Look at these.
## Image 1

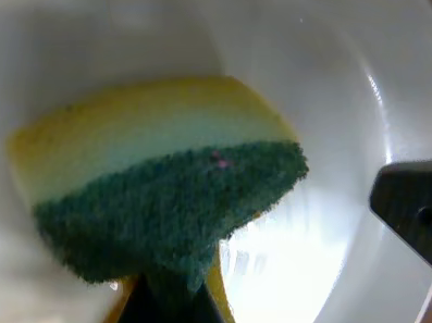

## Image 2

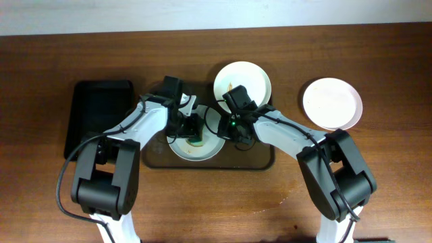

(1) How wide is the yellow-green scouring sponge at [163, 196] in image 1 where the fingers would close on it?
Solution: 4.6 cm
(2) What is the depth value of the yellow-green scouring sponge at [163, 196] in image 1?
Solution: 7.5 cm
